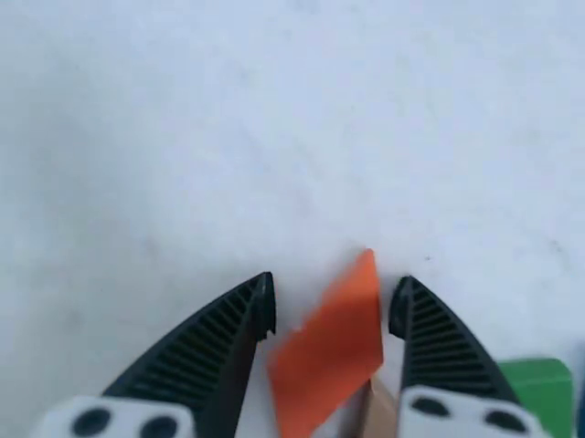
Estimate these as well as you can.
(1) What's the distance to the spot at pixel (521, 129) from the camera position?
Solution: Somewhere near 10.6cm.
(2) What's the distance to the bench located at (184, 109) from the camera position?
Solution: Somewhere near 11.5cm.
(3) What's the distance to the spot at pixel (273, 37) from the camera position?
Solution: Somewhere near 10.6cm.
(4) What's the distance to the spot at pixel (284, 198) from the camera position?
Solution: Somewhere near 11.9cm.
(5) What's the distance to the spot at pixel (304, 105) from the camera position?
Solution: Somewhere near 11.0cm.
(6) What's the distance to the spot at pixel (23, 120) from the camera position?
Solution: Somewhere near 12.1cm.
